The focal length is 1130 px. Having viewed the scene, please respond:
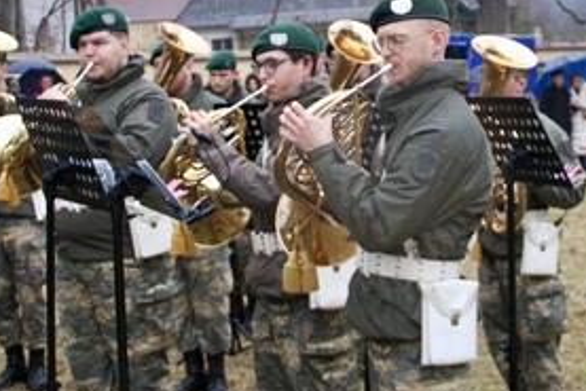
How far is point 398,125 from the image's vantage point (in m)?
4.18

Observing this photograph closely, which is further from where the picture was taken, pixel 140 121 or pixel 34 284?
pixel 34 284

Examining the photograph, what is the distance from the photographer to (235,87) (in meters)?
9.96

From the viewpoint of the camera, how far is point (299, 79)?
5.26m

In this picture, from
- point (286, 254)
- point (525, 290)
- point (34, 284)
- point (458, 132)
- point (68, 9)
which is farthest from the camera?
point (68, 9)

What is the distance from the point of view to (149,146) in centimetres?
538

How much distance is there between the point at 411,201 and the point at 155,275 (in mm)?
2532

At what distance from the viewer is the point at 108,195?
3748 millimetres

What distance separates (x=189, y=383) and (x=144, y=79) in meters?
2.85

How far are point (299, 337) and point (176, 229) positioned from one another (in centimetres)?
109

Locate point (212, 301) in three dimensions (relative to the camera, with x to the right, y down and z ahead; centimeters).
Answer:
(-56, 74, 792)

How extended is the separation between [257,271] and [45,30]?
24508 mm

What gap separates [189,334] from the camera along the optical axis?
7.94 meters

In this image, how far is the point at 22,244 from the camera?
804cm

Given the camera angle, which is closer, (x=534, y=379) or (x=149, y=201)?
(x=149, y=201)

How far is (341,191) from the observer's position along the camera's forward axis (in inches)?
155

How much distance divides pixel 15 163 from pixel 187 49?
4.29 feet

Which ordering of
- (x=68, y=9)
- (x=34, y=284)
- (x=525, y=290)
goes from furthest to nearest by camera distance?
(x=68, y=9) > (x=34, y=284) > (x=525, y=290)

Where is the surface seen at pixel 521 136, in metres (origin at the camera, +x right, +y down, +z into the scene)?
(0.96, -0.25, 4.67)

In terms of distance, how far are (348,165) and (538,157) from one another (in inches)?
42.8

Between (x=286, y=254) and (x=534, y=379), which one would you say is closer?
(x=286, y=254)

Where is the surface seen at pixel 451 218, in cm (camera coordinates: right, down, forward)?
(59, 9, 416)

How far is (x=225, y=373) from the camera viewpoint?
26.8 feet
